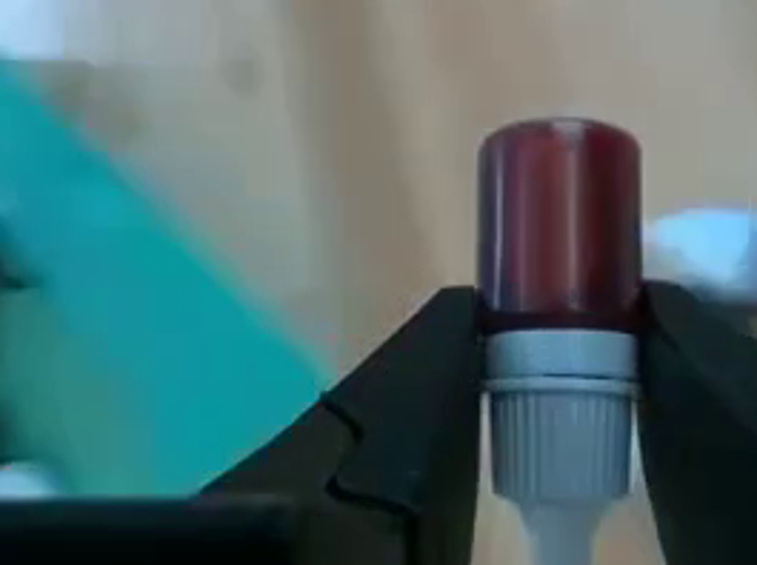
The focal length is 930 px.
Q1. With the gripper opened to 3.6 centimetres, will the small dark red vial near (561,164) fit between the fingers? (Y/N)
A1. Y.

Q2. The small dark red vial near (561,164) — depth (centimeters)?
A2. Around 10.0 centimetres.

